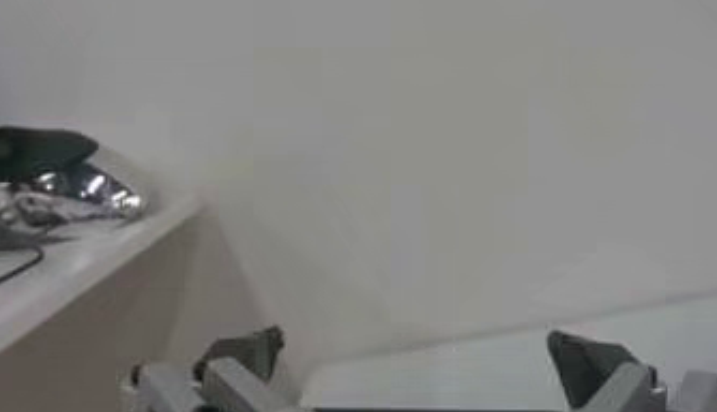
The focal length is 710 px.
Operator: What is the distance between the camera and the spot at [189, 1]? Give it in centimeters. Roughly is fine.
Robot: Looks like 70 centimeters.
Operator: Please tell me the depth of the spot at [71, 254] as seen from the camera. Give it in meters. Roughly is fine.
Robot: It's roughly 0.60 meters from the lens.
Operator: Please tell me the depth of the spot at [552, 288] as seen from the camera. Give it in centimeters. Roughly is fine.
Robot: That's 72 centimeters.
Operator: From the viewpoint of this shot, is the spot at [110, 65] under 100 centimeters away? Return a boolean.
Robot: True
